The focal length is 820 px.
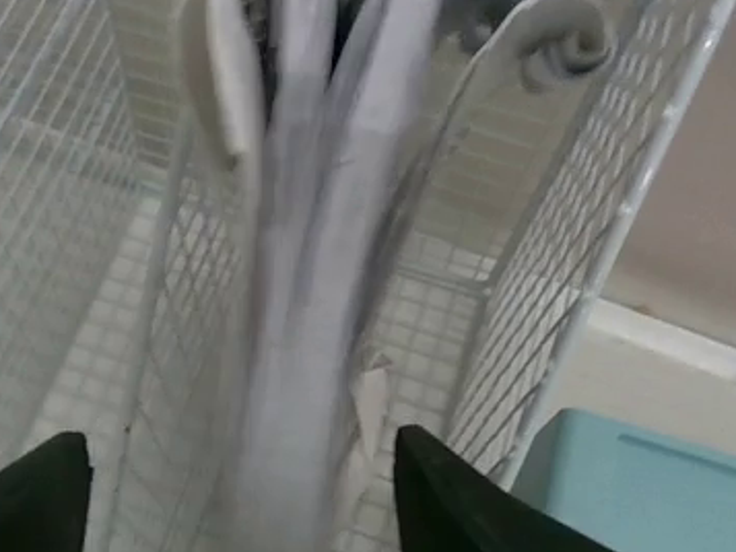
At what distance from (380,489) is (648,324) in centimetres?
16.0

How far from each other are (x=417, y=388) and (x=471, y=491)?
27.9 cm

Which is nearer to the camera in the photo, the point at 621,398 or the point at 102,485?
the point at 102,485

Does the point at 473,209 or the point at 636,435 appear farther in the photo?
the point at 473,209

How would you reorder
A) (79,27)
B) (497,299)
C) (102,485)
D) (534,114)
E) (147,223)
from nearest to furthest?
(79,27) < (534,114) < (102,485) < (497,299) < (147,223)

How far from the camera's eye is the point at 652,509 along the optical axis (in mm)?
222

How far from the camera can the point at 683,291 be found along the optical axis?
40.9 cm

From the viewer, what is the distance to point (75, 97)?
12.03 inches

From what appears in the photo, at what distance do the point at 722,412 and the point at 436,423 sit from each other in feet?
0.45

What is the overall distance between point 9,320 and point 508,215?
22.2cm

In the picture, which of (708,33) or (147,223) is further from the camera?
(147,223)

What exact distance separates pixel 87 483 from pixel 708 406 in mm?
337

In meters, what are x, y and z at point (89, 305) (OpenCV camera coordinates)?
(-0.135, 0.014, 0.385)

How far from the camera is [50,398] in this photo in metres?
0.36

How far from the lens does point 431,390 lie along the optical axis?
38.7 centimetres

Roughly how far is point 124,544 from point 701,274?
28.9 cm

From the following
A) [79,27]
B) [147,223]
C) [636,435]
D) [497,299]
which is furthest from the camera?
[147,223]

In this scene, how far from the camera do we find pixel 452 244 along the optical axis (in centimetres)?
42.0

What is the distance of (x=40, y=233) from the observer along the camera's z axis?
1.026ft

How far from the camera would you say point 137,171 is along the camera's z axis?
0.41 m

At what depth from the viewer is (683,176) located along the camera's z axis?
0.35 m

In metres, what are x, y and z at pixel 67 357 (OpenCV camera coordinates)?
(-0.144, 0.038, 0.374)

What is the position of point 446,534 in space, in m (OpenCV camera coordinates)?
(0.010, 0.034, 0.108)
